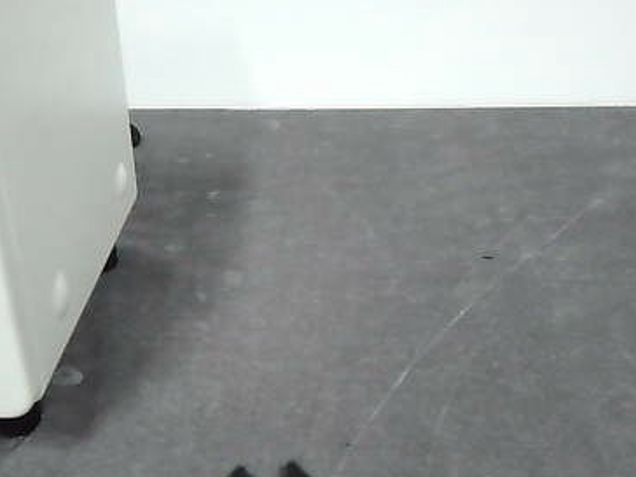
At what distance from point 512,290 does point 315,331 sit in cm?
11.5

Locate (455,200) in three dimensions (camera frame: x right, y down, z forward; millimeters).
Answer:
(92, -25, 542)

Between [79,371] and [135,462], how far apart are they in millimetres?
70

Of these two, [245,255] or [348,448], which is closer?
[348,448]

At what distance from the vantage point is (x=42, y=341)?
29.1 centimetres

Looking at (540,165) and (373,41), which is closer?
(540,165)

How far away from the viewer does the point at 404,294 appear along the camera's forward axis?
426 mm

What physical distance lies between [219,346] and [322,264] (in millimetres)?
100

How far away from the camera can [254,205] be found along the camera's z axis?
52.8 cm

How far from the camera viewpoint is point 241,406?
1.106ft

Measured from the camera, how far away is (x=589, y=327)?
0.401 m

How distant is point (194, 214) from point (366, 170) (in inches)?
5.49

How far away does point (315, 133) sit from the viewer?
65.4cm

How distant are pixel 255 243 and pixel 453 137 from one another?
242 millimetres

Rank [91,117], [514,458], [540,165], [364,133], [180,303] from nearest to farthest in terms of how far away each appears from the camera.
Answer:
1. [514,458]
2. [91,117]
3. [180,303]
4. [540,165]
5. [364,133]

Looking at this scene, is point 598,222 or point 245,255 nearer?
point 245,255

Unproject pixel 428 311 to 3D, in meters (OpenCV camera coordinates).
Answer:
(0.057, 0.038, 0.412)

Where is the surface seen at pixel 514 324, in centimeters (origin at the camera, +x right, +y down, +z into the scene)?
(9.9, 4.3, 40.3)

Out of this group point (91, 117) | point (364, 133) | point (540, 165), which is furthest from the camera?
point (364, 133)

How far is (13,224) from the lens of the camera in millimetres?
263

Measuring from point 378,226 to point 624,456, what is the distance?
0.738 feet

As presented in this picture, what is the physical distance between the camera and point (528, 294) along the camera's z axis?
429mm

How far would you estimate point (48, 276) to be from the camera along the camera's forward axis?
297 mm
